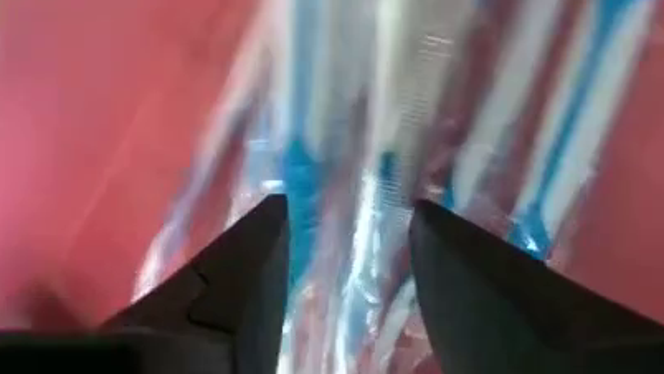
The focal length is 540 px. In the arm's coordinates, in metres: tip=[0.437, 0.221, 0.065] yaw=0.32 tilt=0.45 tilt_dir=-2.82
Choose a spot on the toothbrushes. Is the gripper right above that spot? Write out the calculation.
Toothbrushes: pixel (593, 71)
Spot straight below the gripper: (389, 169)
Gap right in the picture ≈ 0.041 m
Gap up in the picture ≈ 0.026 m
Picture right, in the arm's axes = (cos(yaw), sin(yaw)) = (cos(0.32), sin(0.32)) = (0.949, 0.315)
Picture up, in the arm's axes = (-sin(yaw), cos(yaw)) = (-0.315, 0.949)
Move = gap right × picture right + gap up × picture up = 0.041 × (0.949, 0.315) + 0.026 × (-0.315, 0.949) = (0.031, 0.038) m
Target = tip + move = (0.437, 0.221) + (0.031, 0.038) = (0.468, 0.259) m
Distance to move = √(0.031² + 0.038²) = 0.049 m
Lined up (within 0.02 m)? 0.049 ≥ 0.02, so no
